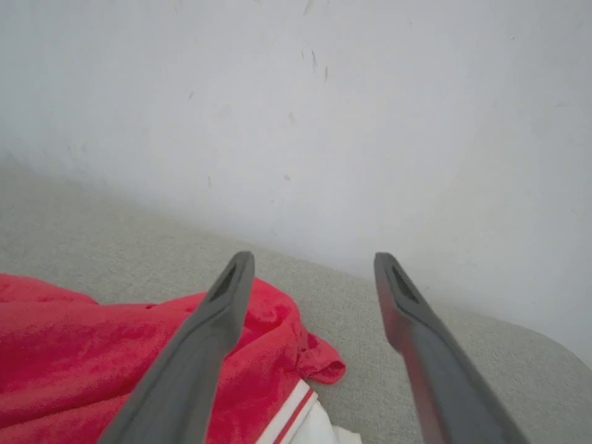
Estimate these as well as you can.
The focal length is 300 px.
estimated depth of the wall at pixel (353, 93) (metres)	0.384
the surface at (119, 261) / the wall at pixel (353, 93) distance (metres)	0.334
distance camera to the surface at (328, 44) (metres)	0.369
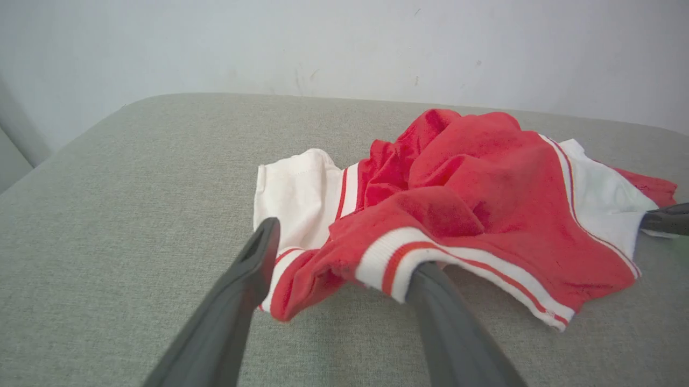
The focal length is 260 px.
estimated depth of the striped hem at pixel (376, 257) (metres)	0.086
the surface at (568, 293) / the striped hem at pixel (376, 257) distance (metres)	0.172
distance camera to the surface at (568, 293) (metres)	0.173
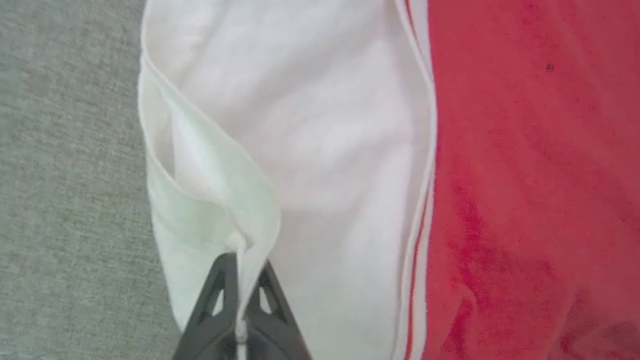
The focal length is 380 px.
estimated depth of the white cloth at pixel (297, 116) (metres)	0.121
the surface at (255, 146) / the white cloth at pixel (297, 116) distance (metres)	0.016
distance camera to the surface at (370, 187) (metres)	0.130
